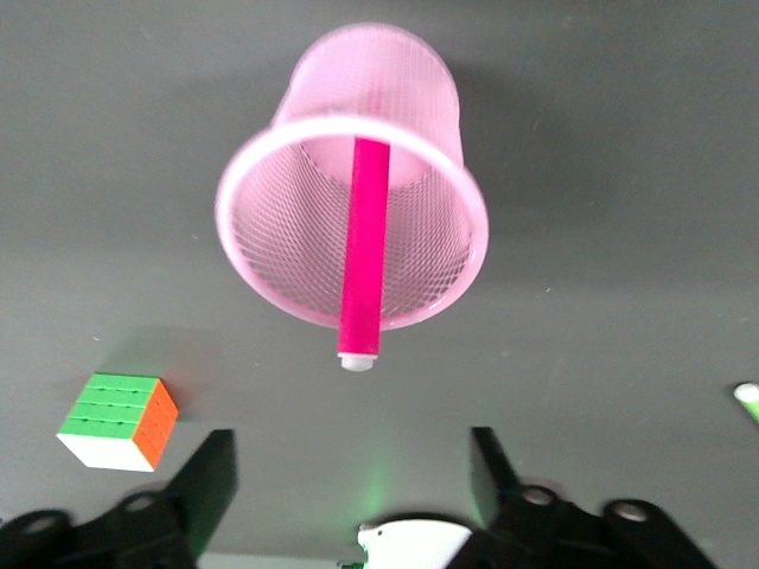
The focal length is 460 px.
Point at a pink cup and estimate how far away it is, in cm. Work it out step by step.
Position in the image: (267, 254)
Edge pixels: (270, 302), (456, 91)
Span in pixels = sqrt((456 - 270)^2 + (302 - 91)^2) = 281 px
Real span ≈ 11.9 cm
Distance from the camera = focal length * real span / span in pixels = 460 * 11.9 / 281 = 19.5 cm
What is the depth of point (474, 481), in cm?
14.7
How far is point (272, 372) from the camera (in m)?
0.386
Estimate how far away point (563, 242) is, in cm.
26.9
